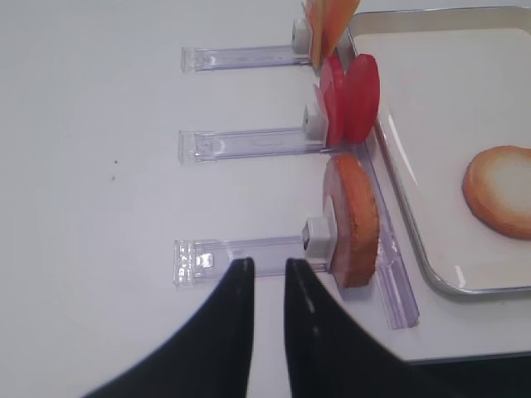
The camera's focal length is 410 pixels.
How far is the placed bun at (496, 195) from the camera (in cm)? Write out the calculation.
Physical size ≈ 7.4 cm
Edges: (496, 147), (496, 231)
Size in the image = 231 - 147 = 84 px
Distance from the camera = focal length * physical size / size in the image = 410 * 7.4 / 84 = 36.1 cm
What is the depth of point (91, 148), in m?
0.389
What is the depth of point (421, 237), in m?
0.347
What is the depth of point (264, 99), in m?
0.427
